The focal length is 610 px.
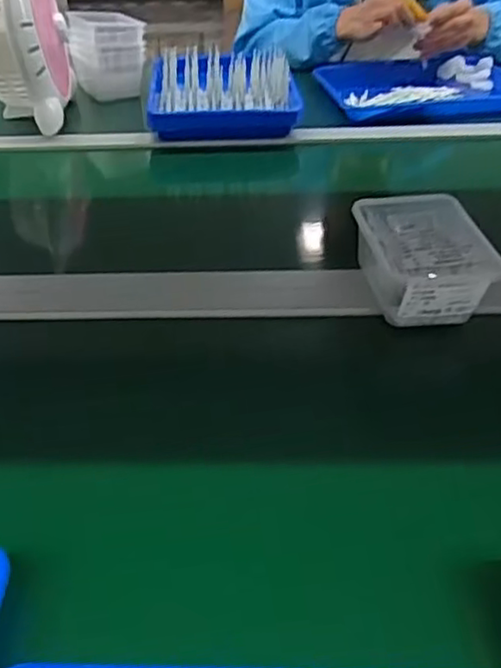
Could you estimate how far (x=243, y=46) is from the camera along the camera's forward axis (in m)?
1.437

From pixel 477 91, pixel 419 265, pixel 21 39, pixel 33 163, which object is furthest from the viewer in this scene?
pixel 477 91

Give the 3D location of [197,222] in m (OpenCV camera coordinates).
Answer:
(-0.103, -0.192, 1.173)

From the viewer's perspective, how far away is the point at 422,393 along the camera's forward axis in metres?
0.743

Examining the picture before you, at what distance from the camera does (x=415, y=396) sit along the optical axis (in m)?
0.743

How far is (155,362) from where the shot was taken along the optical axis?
0.781 meters

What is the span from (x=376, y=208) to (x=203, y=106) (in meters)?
0.473

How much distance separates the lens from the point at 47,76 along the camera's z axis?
1044 millimetres

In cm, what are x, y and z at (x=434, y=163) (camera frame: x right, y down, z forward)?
(43.7, -39.2, 168.2)

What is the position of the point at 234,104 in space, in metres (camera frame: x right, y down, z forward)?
(-0.036, -0.358, 1.093)

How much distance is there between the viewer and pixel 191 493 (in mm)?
747

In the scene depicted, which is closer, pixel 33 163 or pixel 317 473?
pixel 317 473

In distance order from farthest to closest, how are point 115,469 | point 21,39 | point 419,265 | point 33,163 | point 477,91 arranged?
point 477,91 > point 33,163 > point 21,39 > point 115,469 > point 419,265

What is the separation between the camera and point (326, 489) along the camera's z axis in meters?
0.757

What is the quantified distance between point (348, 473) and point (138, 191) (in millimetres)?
671

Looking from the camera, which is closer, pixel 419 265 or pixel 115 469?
pixel 419 265

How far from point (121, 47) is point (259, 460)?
32.80 inches

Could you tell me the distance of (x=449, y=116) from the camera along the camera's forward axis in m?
1.169

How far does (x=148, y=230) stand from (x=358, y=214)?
0.541 metres

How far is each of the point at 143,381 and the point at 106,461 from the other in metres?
0.113

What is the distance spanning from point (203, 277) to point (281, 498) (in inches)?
11.67

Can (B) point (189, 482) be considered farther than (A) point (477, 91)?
No

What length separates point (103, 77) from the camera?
1.211 metres
